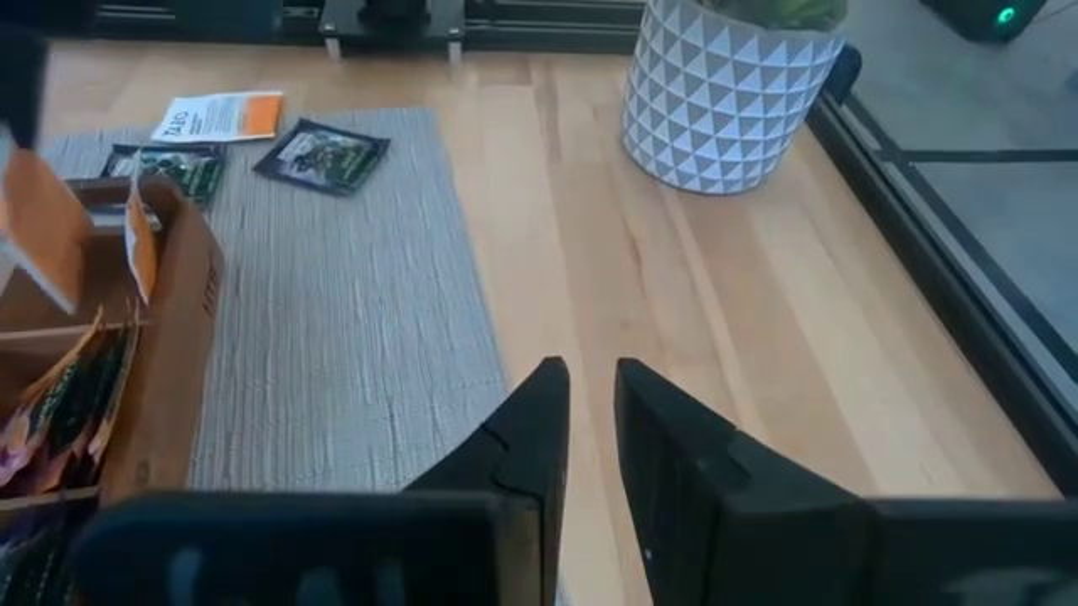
(1) How about the dark tea sachet seen at (324, 159), does it exceed 5.3 cm across? Format: JSON
Solution: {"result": true}
(2) What's the camera depth reading for the dark tea sachet seen at (324, 159) in centimetres? Format: JSON
Solution: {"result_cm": 39.0}
